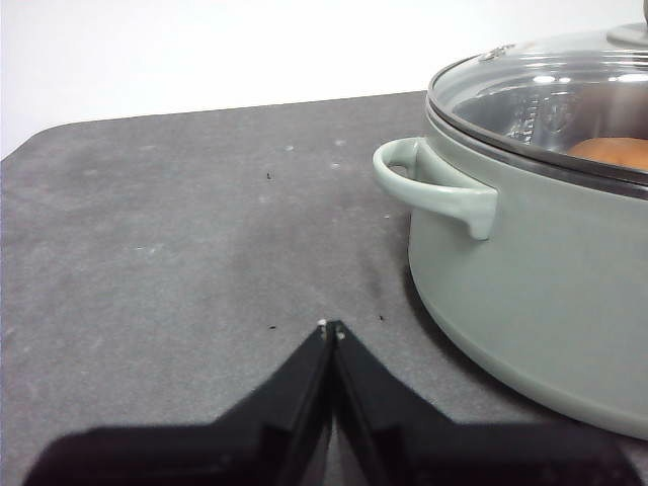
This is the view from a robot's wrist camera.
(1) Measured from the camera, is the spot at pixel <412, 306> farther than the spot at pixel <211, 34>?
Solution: no
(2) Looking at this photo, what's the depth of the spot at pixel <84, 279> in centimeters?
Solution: 36.5 centimetres
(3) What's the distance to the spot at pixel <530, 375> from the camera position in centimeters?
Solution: 21.2 centimetres
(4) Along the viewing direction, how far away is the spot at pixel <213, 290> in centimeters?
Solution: 34.5 centimetres
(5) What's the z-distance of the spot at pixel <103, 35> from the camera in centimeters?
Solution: 66.3 centimetres
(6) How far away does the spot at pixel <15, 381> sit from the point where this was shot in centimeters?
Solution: 28.1 centimetres
